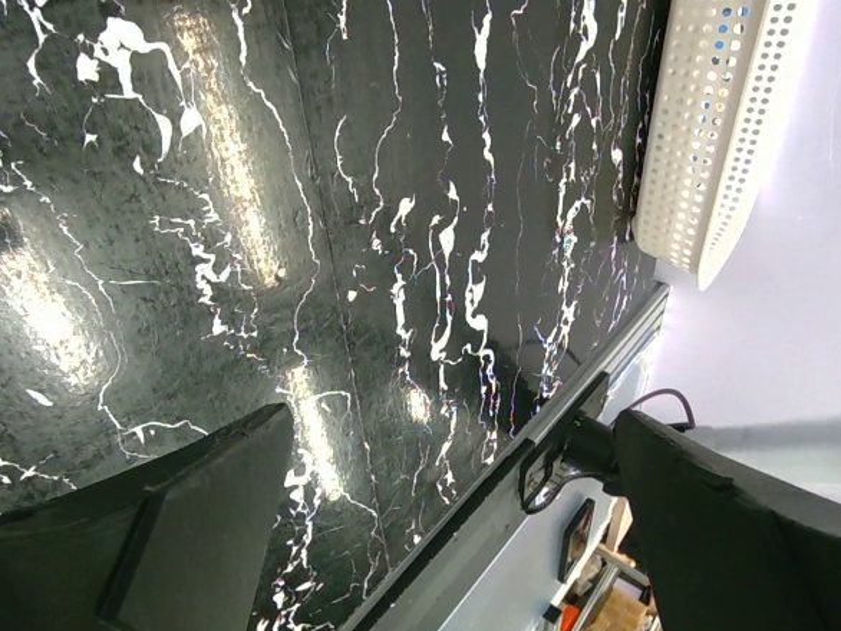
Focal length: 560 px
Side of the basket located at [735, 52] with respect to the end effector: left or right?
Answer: right
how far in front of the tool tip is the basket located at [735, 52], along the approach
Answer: 378 mm
